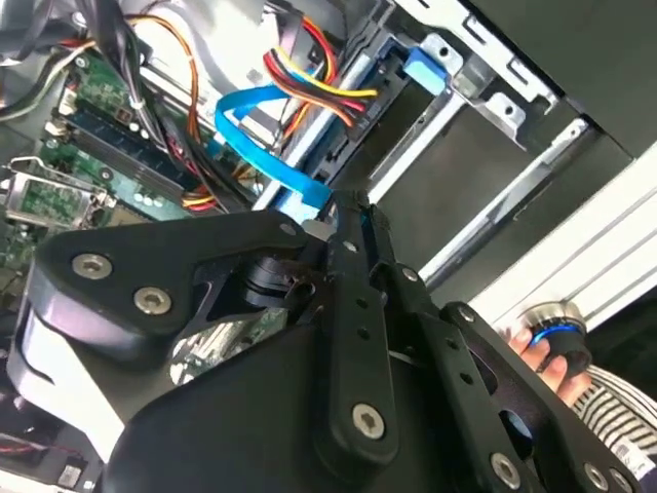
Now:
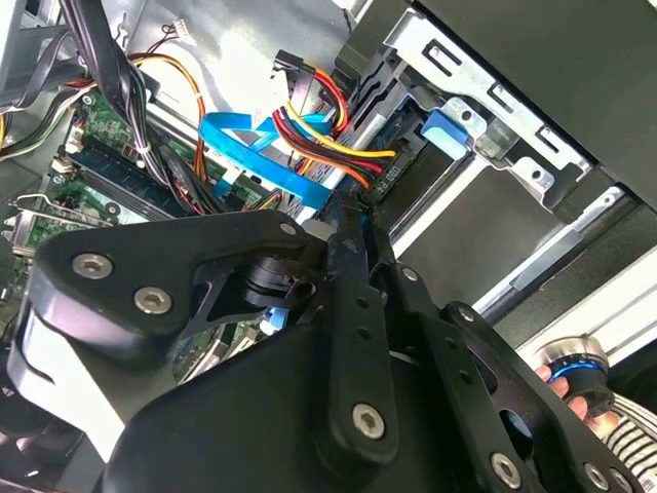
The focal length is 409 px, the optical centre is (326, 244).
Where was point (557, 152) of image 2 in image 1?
[527, 84]
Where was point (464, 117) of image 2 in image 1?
[442, 54]
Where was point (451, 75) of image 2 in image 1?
[428, 7]
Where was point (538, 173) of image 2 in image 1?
[510, 109]
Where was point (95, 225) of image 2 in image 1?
[89, 190]
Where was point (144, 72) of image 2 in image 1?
[137, 35]
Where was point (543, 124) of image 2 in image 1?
[513, 56]
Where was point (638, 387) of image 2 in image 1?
[616, 360]
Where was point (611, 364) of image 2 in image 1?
[589, 328]
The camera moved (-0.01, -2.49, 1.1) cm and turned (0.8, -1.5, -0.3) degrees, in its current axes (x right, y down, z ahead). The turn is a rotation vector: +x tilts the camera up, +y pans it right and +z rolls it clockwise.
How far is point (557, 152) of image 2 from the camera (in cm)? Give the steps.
Same point in image 1: (527, 84)
Lens distortion: small
Without the rotation = (527, 84) rotated by (-0.8, 1.5, 0.3) degrees = (540, 90)
Disparity in y = 90 - 152 = -62 px
Pixels from centre = 90 - 244 = -154 px
Depth = (focal length * move down - pixels from centre * move ahead) / disparity = (409 * (-2.49) - (-154) * 1.1) / (-62) = (-1018.41 - (-169.4)) / (-62) = -849.01 / (-62) = 13.7 cm
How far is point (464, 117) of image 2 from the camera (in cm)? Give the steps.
Same point in image 1: (442, 54)
Lens distortion: small
Without the rotation = (442, 54) rotated by (-0.8, 1.5, 0.3) degrees = (454, 60)
Disparity in y = 60 - 117 = -57 px
Pixels from centre = 60 - 244 = -184 px
Depth = (focal length * move down - pixels from centre * move ahead) / disparity = (409 * (-2.49) - (-184) * 1.1) / (-57) = (-1018.41 - (-202.4)) / (-57) = -816.01 / (-57) = 14.3 cm
